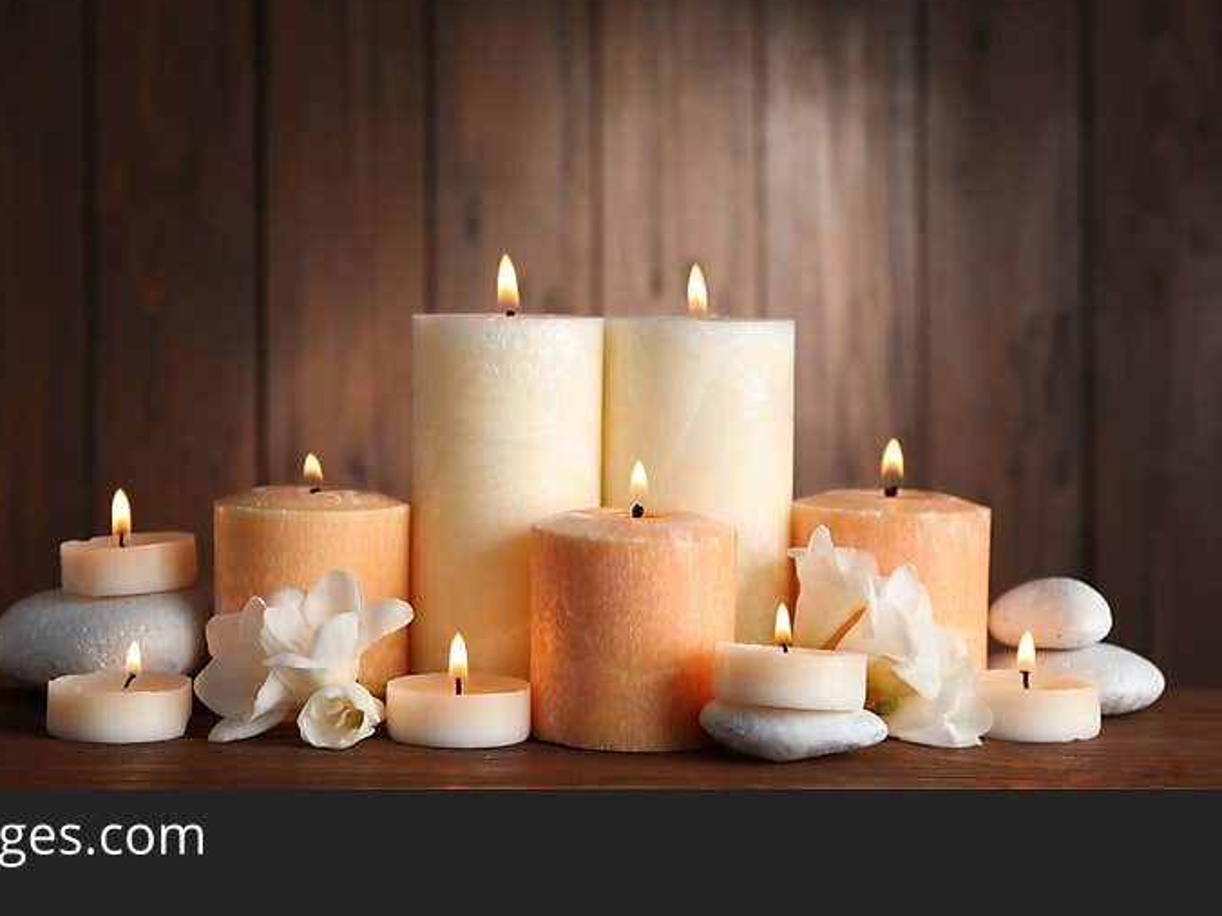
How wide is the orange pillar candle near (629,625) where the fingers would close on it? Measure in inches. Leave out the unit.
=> 2.2
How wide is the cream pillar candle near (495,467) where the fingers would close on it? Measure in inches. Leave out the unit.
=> 2.1
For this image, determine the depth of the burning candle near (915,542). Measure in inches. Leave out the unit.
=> 28.1
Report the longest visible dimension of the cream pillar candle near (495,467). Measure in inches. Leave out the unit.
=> 4.7
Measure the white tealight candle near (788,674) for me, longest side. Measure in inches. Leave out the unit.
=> 1.6
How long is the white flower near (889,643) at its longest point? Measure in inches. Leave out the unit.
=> 2.9
